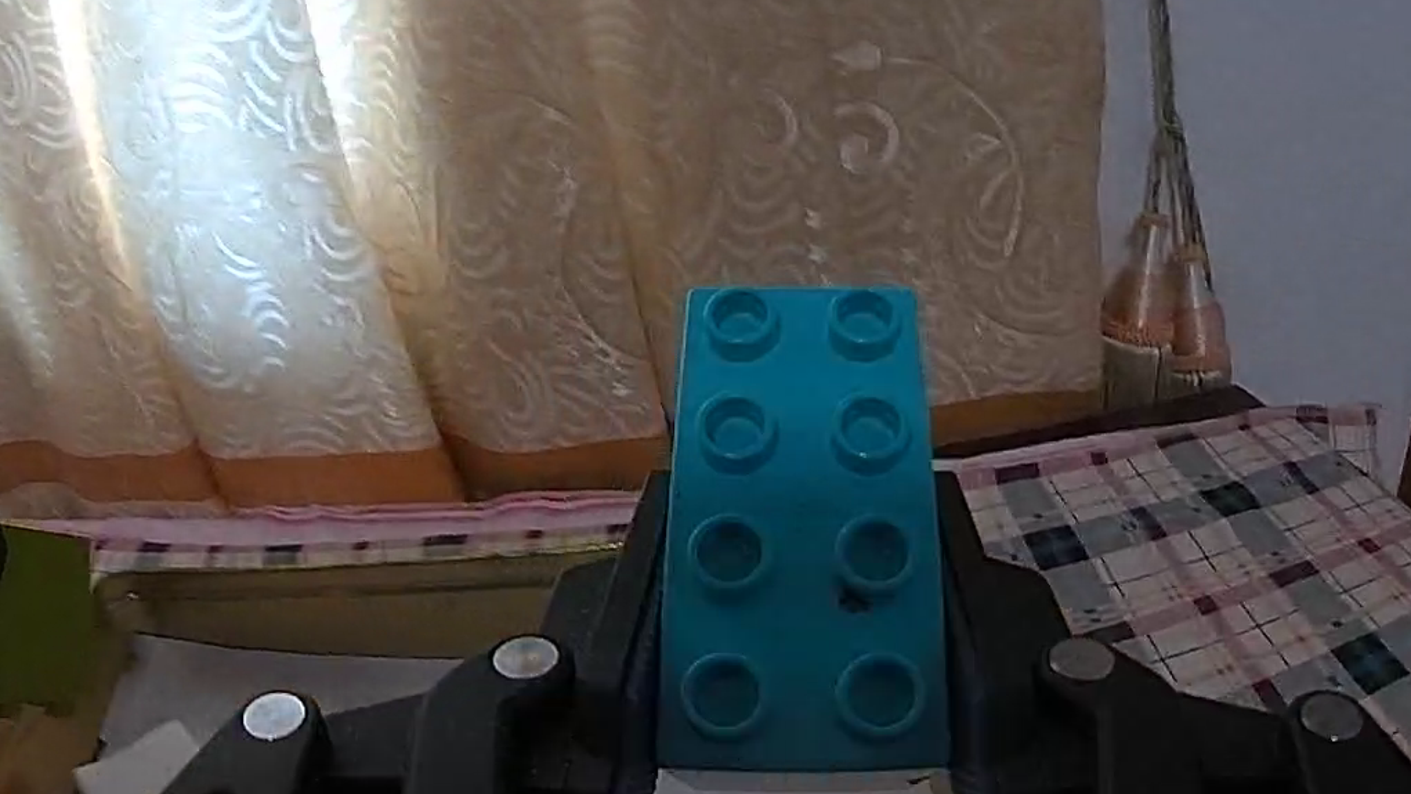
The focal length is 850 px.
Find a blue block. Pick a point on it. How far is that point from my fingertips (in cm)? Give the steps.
Where the fingertips would meet: pixel (801, 511), depth ~ 12.9 cm
Blue block: pixel (803, 594), depth ~ 8.9 cm
Forward = object depth - fingertip depth = 8.9 - 12.9 = -4.0 cm
Right of the fingertips ~ 0.0 cm
Down from the fingertips ~ -0.2 cm
Distance = sqrt(forward**2 + right**2 + down**2) = sqrt((-4.0)**2 + 0.0**2 + (-0.2)**2) = 4.0 cm
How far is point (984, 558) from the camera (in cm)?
9.5
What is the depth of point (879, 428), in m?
0.102
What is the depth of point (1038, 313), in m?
0.377
